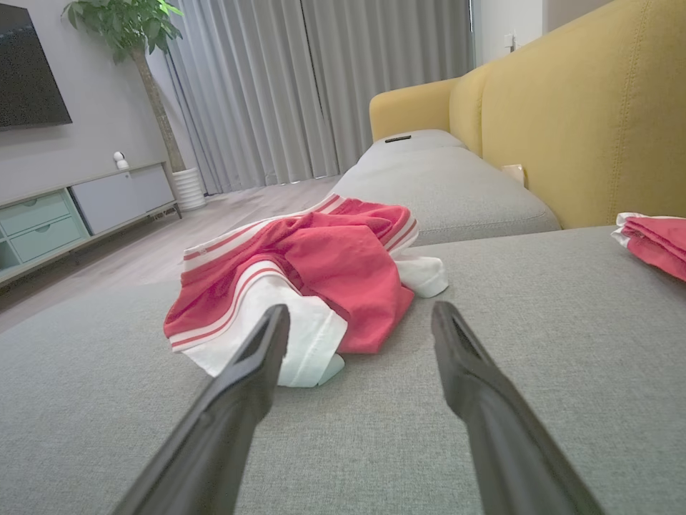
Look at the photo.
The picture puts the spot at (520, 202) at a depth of 0.70 m.
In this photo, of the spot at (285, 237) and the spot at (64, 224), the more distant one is the spot at (64, 224).
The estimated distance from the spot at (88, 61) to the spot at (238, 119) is 1.38 m.
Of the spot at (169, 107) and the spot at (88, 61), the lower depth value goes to the spot at (88, 61).
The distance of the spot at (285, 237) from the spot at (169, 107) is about 4.14 m.
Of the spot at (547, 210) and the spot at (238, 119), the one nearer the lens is the spot at (547, 210).
